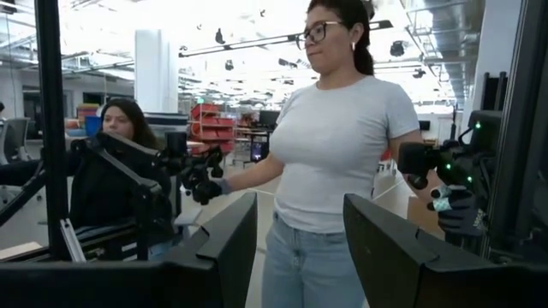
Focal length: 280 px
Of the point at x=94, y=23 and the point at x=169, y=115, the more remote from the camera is the point at x=94, y=23.
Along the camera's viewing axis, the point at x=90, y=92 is 437cm out.
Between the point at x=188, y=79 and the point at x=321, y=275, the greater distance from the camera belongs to the point at x=188, y=79.
